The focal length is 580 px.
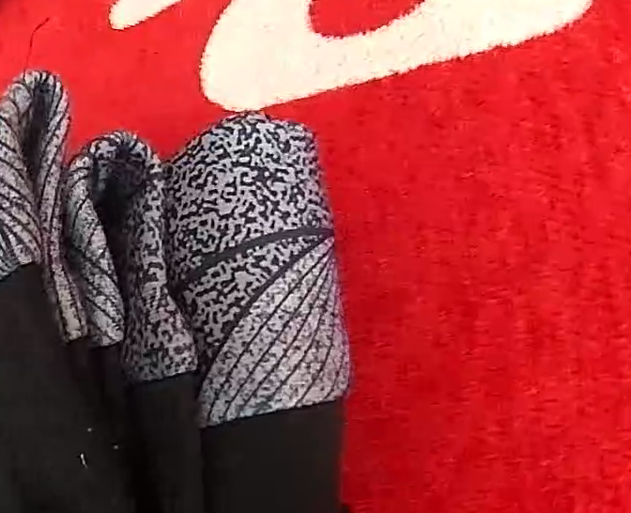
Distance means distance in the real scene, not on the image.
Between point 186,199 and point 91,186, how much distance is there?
0.057 feet

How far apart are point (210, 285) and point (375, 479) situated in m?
0.062

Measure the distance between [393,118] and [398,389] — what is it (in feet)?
0.214

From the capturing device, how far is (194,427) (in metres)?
0.090

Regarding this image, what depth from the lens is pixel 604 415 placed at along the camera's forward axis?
107mm

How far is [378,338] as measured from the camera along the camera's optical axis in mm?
132

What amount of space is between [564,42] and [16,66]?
0.227 m

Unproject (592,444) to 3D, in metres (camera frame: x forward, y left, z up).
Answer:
(0.107, -0.060, -0.035)

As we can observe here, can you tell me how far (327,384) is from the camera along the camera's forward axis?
98 mm

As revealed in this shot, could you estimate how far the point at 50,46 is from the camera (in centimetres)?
22.5

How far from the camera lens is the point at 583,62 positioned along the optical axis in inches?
4.84

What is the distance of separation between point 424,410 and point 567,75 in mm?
85

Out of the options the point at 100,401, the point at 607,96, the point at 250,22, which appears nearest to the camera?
the point at 100,401

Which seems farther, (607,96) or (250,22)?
(250,22)

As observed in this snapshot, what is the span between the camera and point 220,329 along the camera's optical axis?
0.096 meters

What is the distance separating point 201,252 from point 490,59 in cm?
8.7

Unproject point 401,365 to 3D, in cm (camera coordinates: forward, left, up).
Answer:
(12.8, -2.0, -2.4)

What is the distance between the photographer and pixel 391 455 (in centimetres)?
12.5

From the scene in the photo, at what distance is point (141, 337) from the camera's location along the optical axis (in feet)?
0.305

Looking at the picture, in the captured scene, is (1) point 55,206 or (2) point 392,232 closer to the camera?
(1) point 55,206

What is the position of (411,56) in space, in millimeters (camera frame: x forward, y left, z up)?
(143, -26, 52)

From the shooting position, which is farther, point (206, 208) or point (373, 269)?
point (373, 269)

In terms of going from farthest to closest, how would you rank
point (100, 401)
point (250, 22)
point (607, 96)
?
point (250, 22) > point (607, 96) > point (100, 401)
